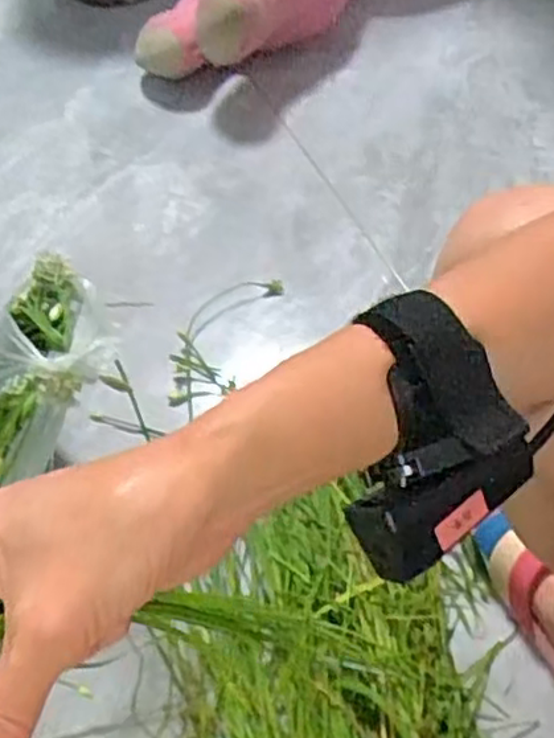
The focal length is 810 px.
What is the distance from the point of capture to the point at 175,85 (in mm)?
1037

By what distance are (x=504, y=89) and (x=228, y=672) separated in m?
0.748

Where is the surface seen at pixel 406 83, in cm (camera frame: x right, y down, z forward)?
(16.4, -36.1, 98.6)

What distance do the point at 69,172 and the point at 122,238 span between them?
5.07 inches

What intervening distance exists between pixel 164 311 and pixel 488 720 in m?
0.486

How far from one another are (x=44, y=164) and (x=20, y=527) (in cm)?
82.7

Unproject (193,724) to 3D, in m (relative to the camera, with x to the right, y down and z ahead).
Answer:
(-0.061, 0.263, 0.633)

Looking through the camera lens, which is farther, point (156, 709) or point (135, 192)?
point (135, 192)

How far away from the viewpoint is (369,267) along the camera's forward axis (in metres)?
0.849

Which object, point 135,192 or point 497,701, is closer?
point 497,701

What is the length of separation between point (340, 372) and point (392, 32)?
92.3cm

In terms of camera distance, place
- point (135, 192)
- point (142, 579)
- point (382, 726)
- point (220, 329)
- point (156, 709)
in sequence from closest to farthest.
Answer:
1. point (142, 579)
2. point (382, 726)
3. point (156, 709)
4. point (220, 329)
5. point (135, 192)

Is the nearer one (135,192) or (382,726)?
(382,726)

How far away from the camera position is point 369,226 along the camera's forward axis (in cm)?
89.5

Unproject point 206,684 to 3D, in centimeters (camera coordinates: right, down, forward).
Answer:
(-5.2, 23.7, 63.9)

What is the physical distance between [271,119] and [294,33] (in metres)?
0.139

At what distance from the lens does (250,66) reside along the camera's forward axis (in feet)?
3.333

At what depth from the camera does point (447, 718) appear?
59.6 cm

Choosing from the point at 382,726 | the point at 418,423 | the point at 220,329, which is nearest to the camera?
the point at 418,423

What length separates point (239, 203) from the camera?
0.946 m

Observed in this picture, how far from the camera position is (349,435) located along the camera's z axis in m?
0.269

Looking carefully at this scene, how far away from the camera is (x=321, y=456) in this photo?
269 mm

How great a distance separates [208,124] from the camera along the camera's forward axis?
0.978 metres
